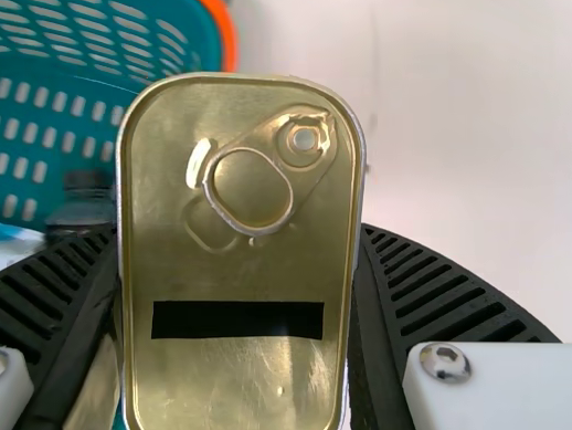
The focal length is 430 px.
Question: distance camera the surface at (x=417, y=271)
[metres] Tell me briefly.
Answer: The surface at (x=417, y=271) is at a depth of 0.102 metres.

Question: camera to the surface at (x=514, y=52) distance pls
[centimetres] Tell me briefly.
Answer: Along the camera's viewing axis, the surface at (x=514, y=52) is 35.8 centimetres out.

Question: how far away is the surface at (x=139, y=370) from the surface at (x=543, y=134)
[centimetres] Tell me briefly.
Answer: The Euclidean distance from the surface at (x=543, y=134) to the surface at (x=139, y=370) measures 37.3 centimetres.

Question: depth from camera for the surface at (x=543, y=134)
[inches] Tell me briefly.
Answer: Looking through the camera, the surface at (x=543, y=134) is about 14.2 inches away.

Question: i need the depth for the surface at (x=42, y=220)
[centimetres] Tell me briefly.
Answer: Relative to the camera, the surface at (x=42, y=220) sits at a depth of 40.3 centimetres.

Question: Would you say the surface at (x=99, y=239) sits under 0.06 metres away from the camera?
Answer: No

